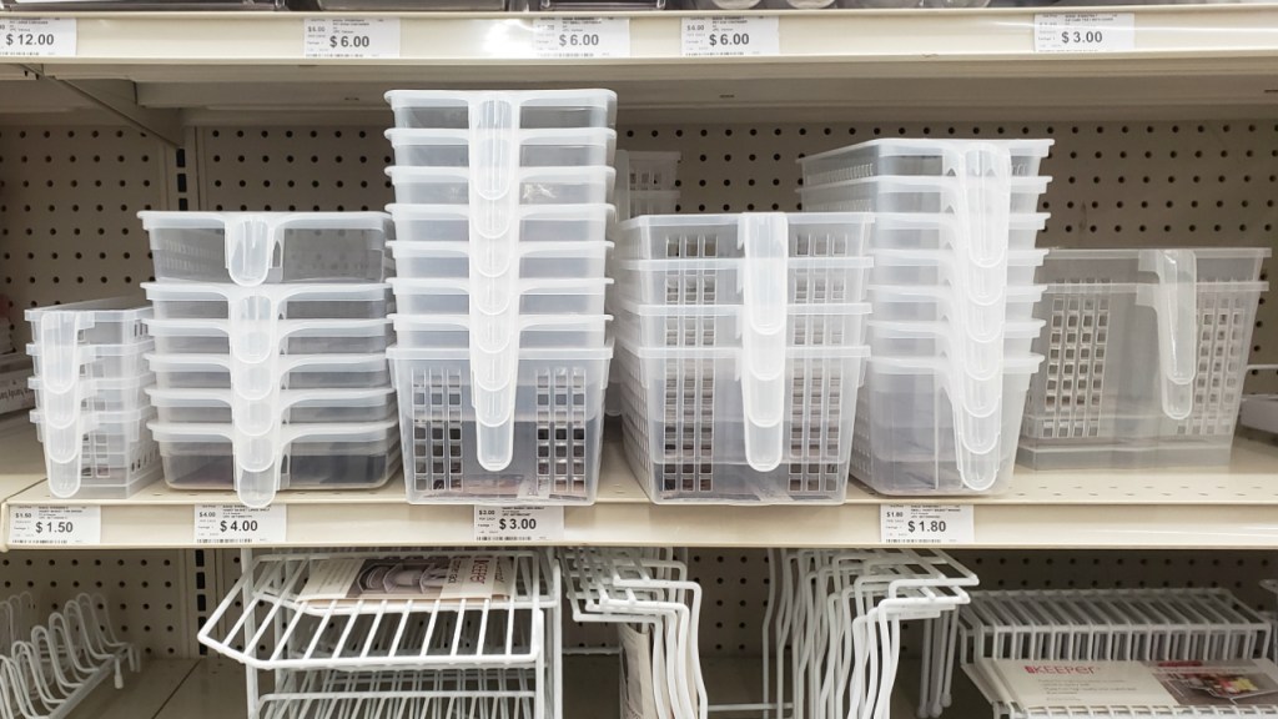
1. Along its longest axis, how long is the $6.00 price tag at pixel (x=352, y=38)?
A: 0.028 meters
B: 0.059 meters
B
2. Can you tell me whether the clear plastic storage bin at pixel (x=1140, y=356) or the $6.00 price tag at pixel (x=352, y=38) is closer to the camera?
A: the $6.00 price tag
B: the clear plastic storage bin
A
